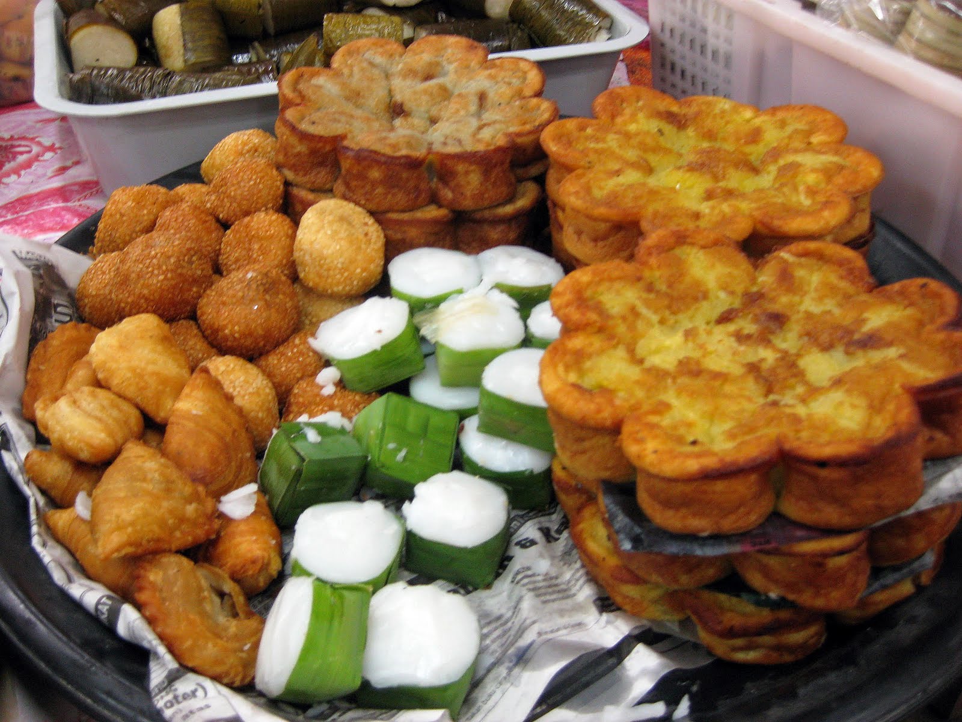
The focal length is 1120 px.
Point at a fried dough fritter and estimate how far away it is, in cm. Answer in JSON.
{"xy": [210, 437], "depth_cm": 43.0}
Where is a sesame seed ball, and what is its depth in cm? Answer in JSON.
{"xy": [339, 248], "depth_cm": 48.8}
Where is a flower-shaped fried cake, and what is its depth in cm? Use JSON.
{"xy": [703, 173], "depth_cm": 46.9}
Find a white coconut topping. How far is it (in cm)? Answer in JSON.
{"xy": [284, 635], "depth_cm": 37.9}
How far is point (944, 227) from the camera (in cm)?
50.4
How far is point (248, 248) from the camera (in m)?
0.509
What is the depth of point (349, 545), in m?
0.412
